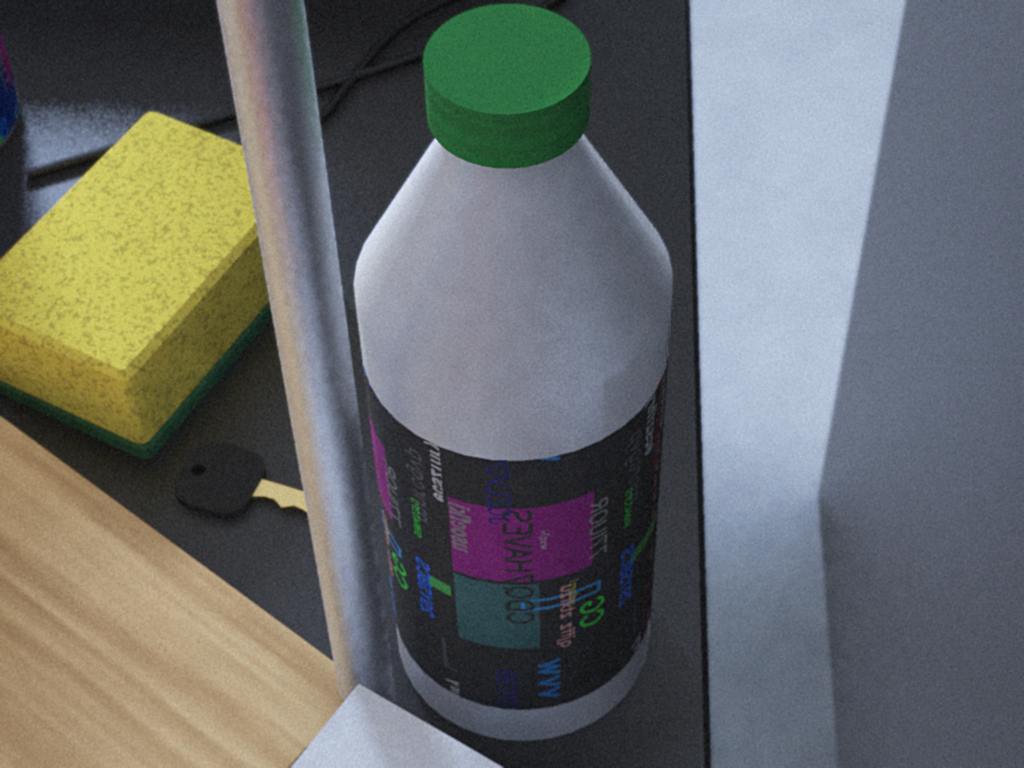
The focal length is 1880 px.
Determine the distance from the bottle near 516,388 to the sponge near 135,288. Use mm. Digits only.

185

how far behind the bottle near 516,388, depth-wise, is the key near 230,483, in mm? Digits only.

151

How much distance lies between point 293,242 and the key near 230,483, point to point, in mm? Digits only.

195

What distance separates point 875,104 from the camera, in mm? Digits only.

1781

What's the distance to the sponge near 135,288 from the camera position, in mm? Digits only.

510

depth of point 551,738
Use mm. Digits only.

461

